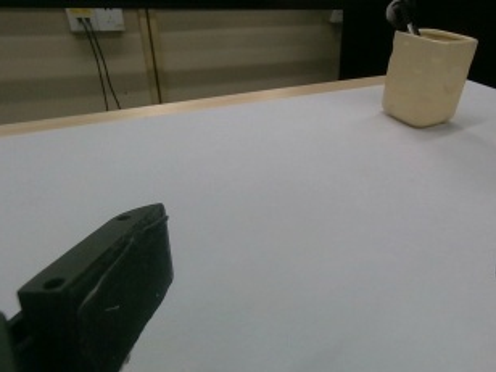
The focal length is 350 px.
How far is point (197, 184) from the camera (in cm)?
31.5
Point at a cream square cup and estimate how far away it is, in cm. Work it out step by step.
Position in the image: (430, 60)
Opposite edges: (388, 69), (462, 86)
Span in pixels = √((462 − 388)² + (86 − 69)²) = 76 px
Actual span ≈ 9.6 cm
Depth = focal length × actual span ÷ span in pixels = 350 × 9.6 ÷ 76 = 44.2 cm
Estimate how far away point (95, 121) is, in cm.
46.1
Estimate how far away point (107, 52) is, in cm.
129.3
